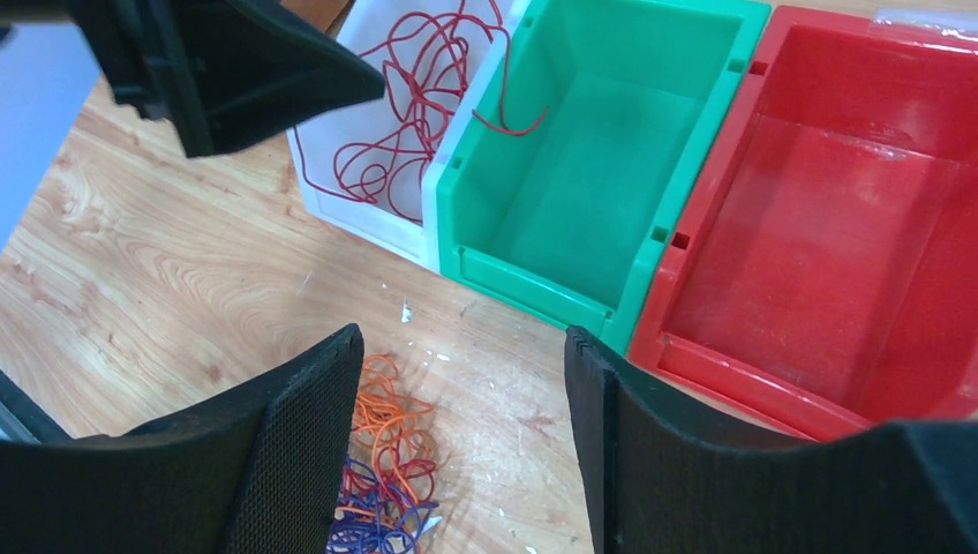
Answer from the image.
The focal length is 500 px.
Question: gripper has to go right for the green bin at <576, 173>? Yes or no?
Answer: yes

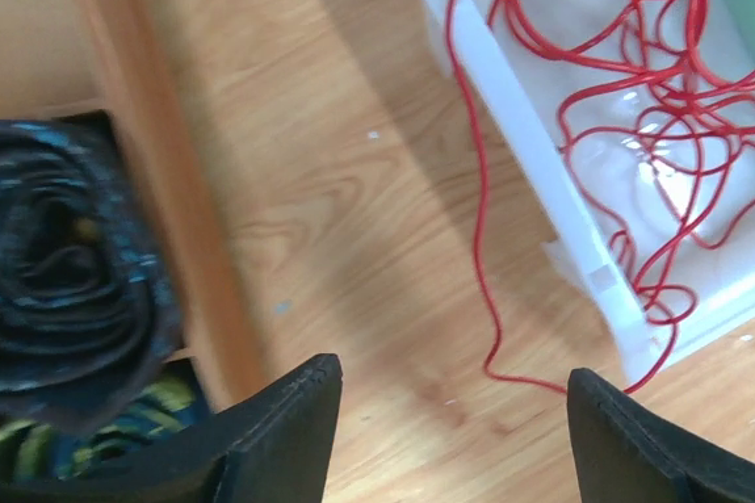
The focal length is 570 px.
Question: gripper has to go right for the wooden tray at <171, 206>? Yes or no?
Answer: no

